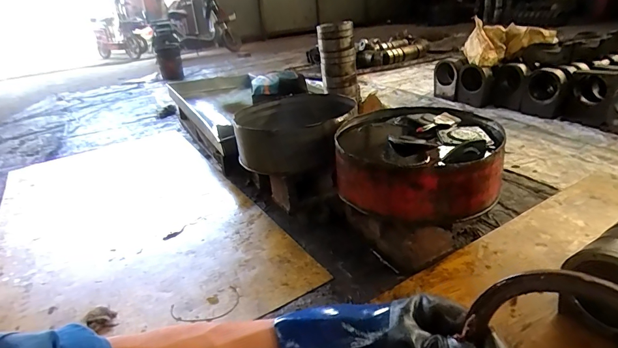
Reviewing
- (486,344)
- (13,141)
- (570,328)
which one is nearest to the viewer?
(486,344)

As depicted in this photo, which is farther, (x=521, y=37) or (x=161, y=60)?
(x=161, y=60)

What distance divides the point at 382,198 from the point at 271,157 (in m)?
0.474

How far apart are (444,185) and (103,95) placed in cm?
229.0

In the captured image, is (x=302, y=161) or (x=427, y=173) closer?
(x=427, y=173)

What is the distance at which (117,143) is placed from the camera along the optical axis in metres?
2.048

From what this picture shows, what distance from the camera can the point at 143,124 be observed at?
2.217 meters

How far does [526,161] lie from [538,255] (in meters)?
0.679

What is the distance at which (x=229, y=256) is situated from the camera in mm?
1318

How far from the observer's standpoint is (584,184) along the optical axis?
1515 mm

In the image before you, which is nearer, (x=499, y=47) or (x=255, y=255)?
(x=255, y=255)

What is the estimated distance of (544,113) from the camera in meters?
2.110

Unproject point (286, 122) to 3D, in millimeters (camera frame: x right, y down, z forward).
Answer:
(-101, -229, 1688)

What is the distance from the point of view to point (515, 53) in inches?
87.96

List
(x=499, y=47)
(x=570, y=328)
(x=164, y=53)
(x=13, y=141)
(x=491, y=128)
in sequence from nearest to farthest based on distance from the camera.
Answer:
1. (x=570, y=328)
2. (x=491, y=128)
3. (x=13, y=141)
4. (x=499, y=47)
5. (x=164, y=53)

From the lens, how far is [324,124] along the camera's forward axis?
1348 mm

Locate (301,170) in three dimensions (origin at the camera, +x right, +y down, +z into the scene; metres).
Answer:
(-0.028, -0.014, 1.426)

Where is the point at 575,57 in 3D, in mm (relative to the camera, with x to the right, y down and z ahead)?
(1473, -644, 2084)

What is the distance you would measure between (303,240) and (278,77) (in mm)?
751

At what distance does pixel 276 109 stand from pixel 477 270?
1012 millimetres

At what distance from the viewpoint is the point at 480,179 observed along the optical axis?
1048mm

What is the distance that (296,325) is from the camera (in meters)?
0.375

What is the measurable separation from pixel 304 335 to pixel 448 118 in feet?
3.558
